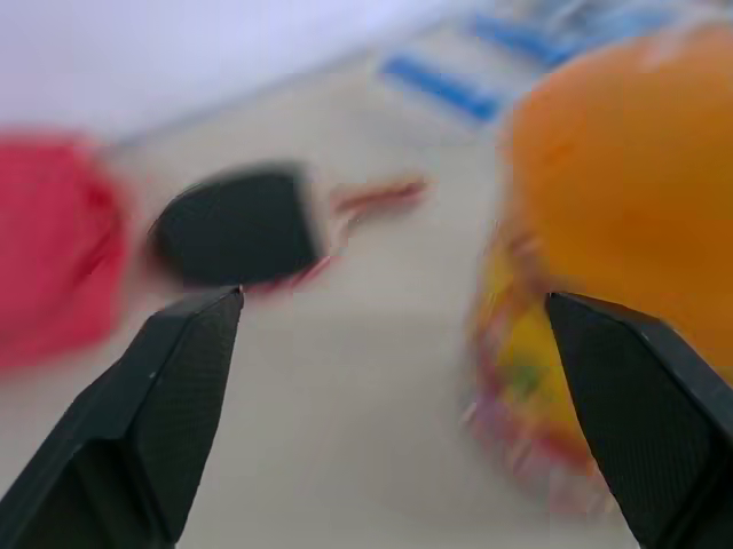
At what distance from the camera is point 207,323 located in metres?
0.081

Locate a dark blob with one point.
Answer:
(235, 223)

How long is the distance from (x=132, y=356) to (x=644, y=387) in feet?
0.257

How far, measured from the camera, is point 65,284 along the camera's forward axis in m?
0.300

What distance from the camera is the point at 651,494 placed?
6.7 centimetres

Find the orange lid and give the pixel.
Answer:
[623, 183]

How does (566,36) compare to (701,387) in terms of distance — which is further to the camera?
(566,36)

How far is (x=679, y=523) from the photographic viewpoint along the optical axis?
0.062m

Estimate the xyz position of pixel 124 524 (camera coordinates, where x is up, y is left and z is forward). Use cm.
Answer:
(-3.4, 3.3, 6.1)

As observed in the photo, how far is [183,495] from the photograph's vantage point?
7.0cm

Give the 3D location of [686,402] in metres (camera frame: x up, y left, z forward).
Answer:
(-0.017, -0.044, 0.062)

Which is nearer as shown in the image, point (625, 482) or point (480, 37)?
point (625, 482)

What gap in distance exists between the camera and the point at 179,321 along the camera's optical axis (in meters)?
0.074

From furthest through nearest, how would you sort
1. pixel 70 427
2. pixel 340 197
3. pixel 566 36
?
pixel 566 36, pixel 340 197, pixel 70 427

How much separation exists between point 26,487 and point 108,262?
29.6cm

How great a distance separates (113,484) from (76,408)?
1.1 centimetres

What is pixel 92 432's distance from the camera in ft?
0.185

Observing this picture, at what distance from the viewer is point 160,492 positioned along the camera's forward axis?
0.063m

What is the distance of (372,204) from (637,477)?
309 millimetres
